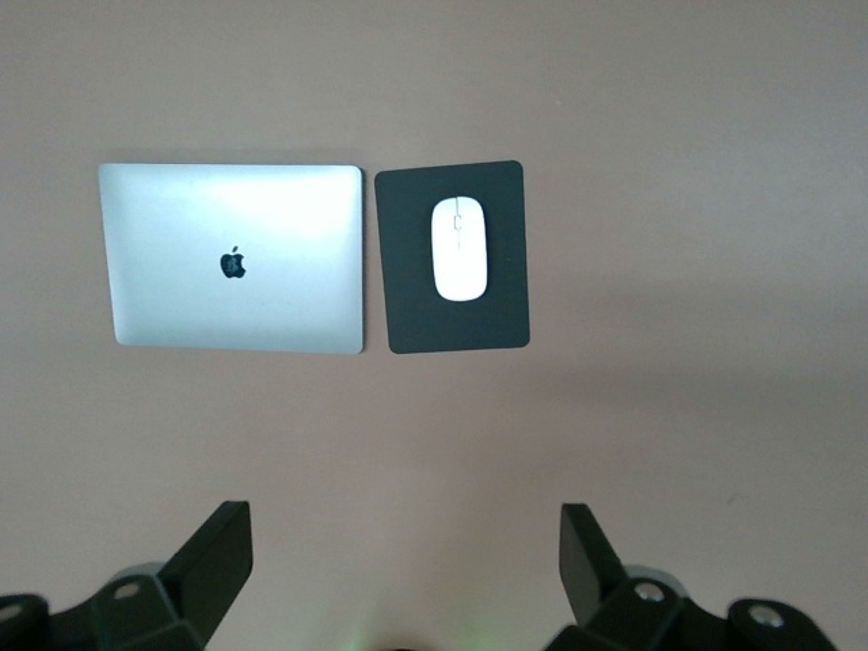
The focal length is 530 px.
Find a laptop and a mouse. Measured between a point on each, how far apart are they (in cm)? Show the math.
Laptop: at (239, 259), depth ≈ 60.2 cm
Mouse: at (460, 248), depth ≈ 57.8 cm
Difference across the image ≈ 25.3 cm
Depth difference = 60.2 - 57.8 = 2.4 cm
Total distance = sqrt(difference across the image^2 + depth difference^2) = sqrt(25.3^2 + 2.4^2) = 25.4 cm
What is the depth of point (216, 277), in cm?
60.9
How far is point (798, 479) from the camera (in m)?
0.621
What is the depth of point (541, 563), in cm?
66.2
